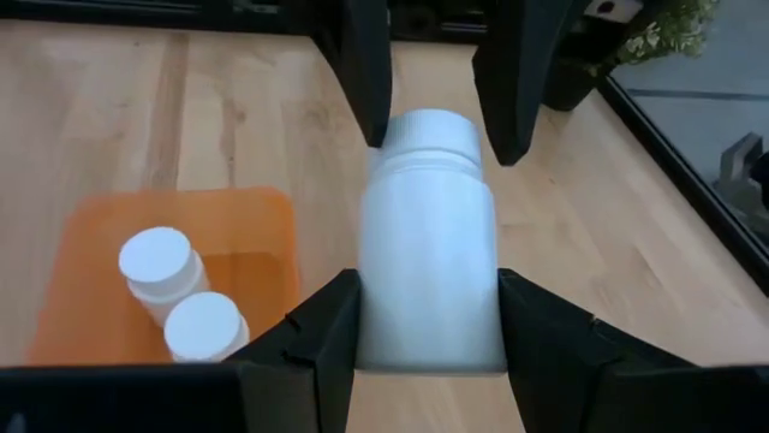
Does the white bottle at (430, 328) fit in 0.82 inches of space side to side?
nope

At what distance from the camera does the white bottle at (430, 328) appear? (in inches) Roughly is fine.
4 inches

